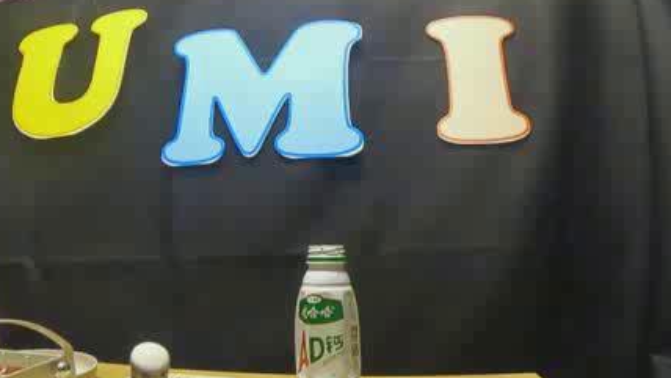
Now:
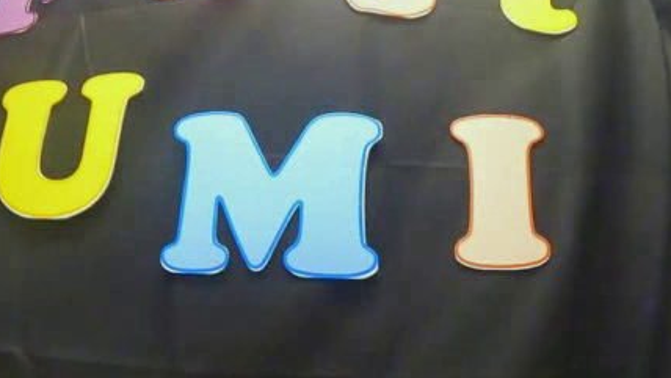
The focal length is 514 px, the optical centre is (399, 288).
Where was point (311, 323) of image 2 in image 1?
[303, 202]
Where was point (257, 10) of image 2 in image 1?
out of view
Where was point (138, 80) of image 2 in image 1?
[142, 14]
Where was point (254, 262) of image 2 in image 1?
[248, 148]
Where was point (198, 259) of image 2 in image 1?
[196, 151]
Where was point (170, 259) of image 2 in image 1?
[170, 154]
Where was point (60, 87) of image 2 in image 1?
[71, 28]
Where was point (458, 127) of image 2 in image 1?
[433, 27]
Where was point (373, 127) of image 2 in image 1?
[354, 30]
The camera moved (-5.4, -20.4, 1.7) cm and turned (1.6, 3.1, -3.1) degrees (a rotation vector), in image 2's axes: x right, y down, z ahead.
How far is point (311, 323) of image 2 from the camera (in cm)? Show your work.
Match in image 1: (303, 202)
Lens distortion: too large to triangulate
Estimated depth ≈ 78.4 cm
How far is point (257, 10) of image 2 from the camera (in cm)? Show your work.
Match in image 1: out of view, so can't triangulate
Estimated depth ≈ 77.2 cm
